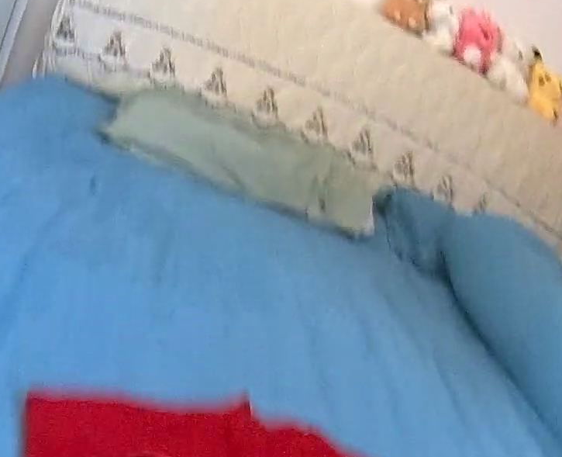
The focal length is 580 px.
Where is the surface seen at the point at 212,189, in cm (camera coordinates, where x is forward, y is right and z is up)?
(118.8, -14.1, 8.1)

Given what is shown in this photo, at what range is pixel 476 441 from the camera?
0.711m

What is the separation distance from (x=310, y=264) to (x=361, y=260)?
0.215 m

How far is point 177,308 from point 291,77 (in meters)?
1.115

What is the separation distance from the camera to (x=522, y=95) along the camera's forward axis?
5.889 feet

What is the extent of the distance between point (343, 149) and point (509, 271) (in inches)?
27.42

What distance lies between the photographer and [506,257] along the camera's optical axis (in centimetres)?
118.7

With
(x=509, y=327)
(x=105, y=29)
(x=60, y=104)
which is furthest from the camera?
(x=105, y=29)

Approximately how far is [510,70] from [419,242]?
30.48 inches

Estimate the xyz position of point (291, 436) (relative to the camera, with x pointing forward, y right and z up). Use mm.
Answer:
(528, 14, -198)

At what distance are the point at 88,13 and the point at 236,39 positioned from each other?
0.421m

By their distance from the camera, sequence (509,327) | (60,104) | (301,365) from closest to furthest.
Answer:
(301,365), (509,327), (60,104)

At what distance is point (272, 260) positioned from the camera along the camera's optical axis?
963mm

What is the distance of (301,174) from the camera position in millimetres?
1339

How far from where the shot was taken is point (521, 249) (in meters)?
1.196

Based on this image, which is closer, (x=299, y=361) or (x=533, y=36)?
(x=299, y=361)

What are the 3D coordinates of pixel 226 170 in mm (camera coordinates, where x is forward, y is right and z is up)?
(1250, -115, 128)

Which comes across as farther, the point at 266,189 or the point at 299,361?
the point at 266,189

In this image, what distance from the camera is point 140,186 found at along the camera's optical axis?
3.310 ft

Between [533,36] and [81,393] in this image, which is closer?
[81,393]

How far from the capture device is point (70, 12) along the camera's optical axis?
4.908ft

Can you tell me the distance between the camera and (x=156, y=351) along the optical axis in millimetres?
561

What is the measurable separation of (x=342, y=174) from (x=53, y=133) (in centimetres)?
69.5
